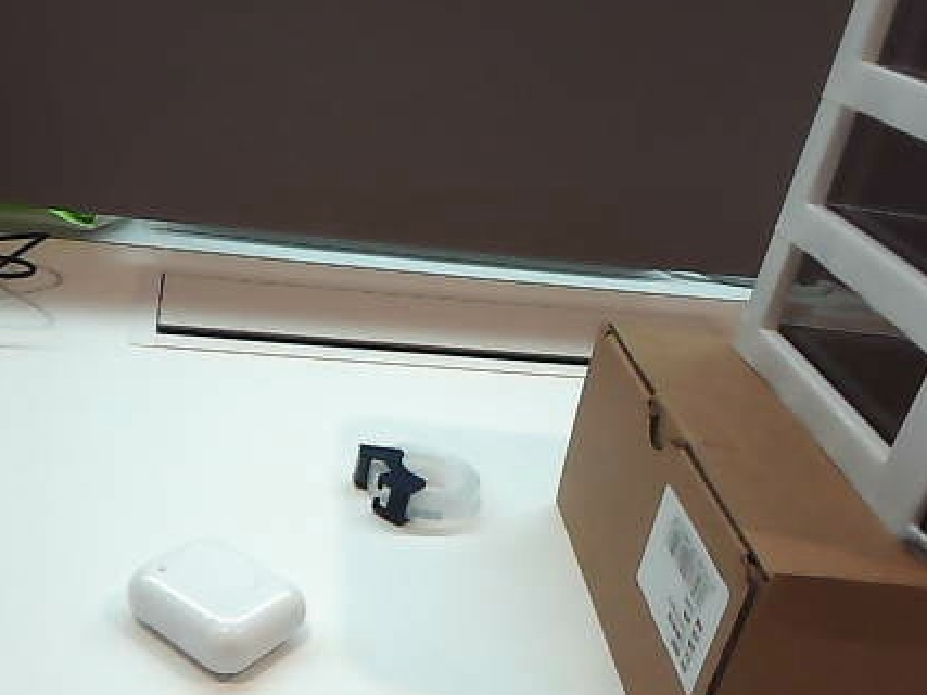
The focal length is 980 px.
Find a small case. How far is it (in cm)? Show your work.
Pixel: (218, 607)
Endpoints: (152, 558), (279, 649)
Size in pixels = √((279 - 152)² + (649 - 558)²) = 156 px
Actual size ≈ 5.4 cm
Depth = focal length · actual size / size in pixels = 980 · 5.4 / 156 = 33.9 cm
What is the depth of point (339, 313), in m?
0.612
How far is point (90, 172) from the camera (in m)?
0.644
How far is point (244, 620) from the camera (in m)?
0.320
